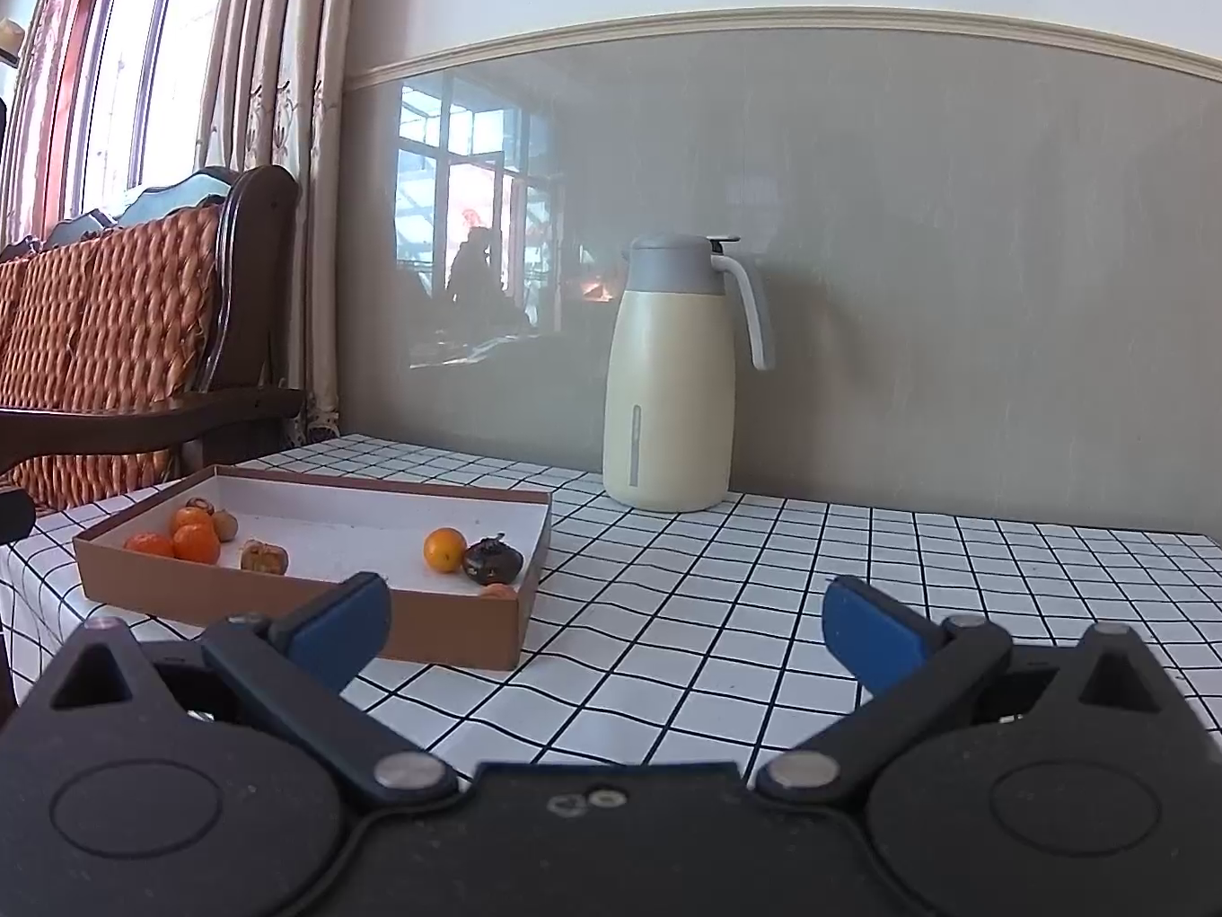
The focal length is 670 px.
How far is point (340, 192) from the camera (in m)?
0.95
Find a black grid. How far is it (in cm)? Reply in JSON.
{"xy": [672, 640], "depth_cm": 41.1}
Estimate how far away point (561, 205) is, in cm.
81.5
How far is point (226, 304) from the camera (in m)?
0.83
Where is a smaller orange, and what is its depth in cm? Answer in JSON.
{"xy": [193, 542], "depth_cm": 43.0}
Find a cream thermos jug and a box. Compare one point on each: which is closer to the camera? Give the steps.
Cream thermos jug: at (672, 352), depth ≈ 64.2 cm
Box: at (338, 526), depth ≈ 55.9 cm
Comparison: 55.9 < 64.2
Closer: box
